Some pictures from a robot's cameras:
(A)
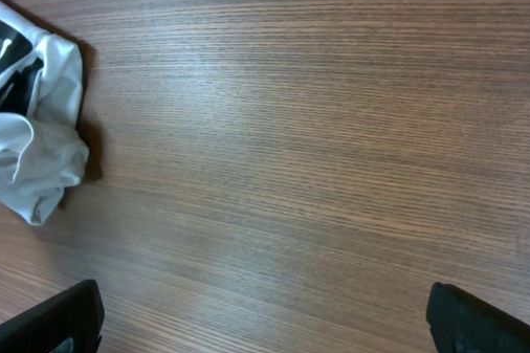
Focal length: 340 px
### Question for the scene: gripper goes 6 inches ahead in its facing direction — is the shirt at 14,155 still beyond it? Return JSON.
{"answer": true}

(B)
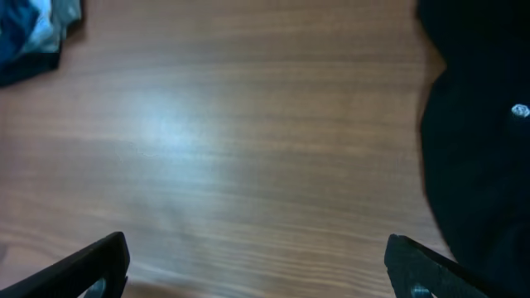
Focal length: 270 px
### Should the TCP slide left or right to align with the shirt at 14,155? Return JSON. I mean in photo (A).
{"answer": "left"}

